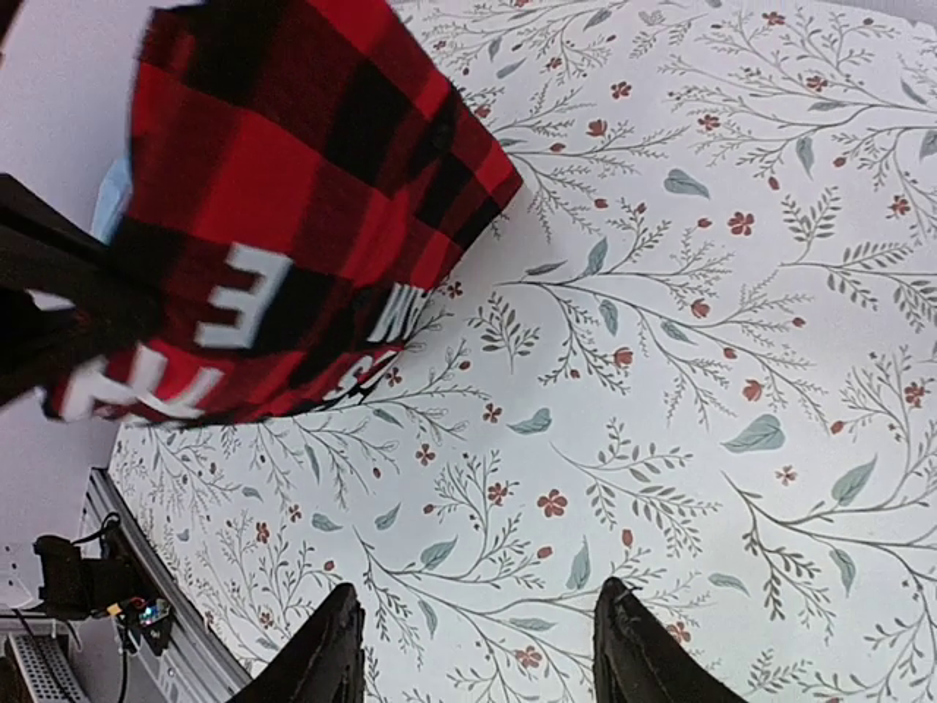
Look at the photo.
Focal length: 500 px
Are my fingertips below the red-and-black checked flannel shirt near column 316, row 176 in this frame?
Yes.
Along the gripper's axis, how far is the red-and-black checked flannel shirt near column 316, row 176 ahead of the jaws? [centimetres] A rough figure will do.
Along the tool axis, the red-and-black checked flannel shirt near column 316, row 176 sits beyond the tool tip by 11cm.
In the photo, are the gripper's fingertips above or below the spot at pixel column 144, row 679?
The gripper's fingertips appear above the spot at pixel column 144, row 679 in the photo.
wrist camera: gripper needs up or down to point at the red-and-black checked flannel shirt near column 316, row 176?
From the wrist cam's viewpoint, getting the tool on the red-and-black checked flannel shirt near column 316, row 176 means going up.
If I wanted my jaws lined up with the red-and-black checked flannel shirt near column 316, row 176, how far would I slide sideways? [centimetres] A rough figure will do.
Lining my fingers up with the red-and-black checked flannel shirt near column 316, row 176 takes a sideways move of 5cm left.
